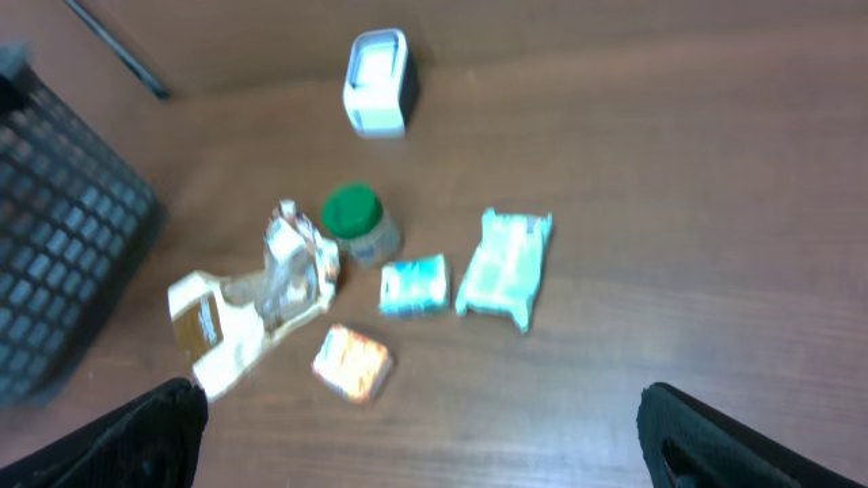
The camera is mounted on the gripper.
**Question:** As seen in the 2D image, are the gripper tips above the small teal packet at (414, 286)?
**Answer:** No.

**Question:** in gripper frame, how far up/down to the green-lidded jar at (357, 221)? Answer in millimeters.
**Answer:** down 101

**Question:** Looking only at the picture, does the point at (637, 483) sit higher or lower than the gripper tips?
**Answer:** Lower.

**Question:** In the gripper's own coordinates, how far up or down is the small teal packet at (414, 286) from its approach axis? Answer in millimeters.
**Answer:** down 162

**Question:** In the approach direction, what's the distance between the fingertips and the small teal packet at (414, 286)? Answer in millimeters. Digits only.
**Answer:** 328

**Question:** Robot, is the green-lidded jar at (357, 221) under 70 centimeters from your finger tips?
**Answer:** Yes.

